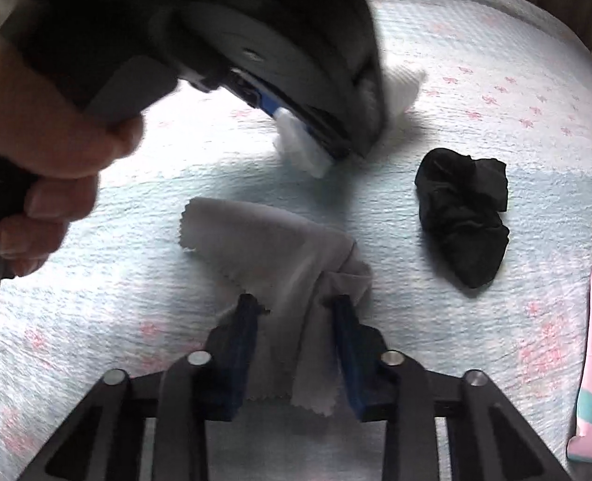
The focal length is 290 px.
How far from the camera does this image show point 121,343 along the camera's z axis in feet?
0.392

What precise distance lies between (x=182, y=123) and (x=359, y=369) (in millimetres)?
198

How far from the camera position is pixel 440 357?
4.31 inches

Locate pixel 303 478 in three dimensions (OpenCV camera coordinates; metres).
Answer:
(0.004, 0.101, 0.090)

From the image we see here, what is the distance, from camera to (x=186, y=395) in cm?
6.2

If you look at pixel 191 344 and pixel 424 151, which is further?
pixel 424 151

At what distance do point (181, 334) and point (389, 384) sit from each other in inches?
3.71

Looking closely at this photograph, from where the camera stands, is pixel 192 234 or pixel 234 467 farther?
pixel 192 234

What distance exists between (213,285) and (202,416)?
0.075 metres

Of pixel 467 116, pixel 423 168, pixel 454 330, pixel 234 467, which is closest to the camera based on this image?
pixel 234 467

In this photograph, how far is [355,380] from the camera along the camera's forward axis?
7.4cm

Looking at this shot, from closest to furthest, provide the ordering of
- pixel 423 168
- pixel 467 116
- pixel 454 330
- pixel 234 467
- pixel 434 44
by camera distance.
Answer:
pixel 234 467 → pixel 454 330 → pixel 423 168 → pixel 467 116 → pixel 434 44

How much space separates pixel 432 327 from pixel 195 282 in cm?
11.4

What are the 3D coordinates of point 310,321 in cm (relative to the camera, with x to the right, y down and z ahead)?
(0.6, 3.2, 11.1)

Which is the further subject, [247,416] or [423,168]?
[423,168]

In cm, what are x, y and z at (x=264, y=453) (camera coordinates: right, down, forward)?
(-1.3, 9.1, 9.7)

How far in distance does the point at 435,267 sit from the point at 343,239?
5.1cm

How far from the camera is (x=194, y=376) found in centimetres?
6.9

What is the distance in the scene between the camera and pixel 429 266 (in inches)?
5.12

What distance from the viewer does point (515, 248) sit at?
0.129 m

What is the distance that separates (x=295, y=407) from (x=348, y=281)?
0.193 feet

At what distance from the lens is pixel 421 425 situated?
0.170ft

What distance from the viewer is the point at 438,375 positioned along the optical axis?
0.073 m
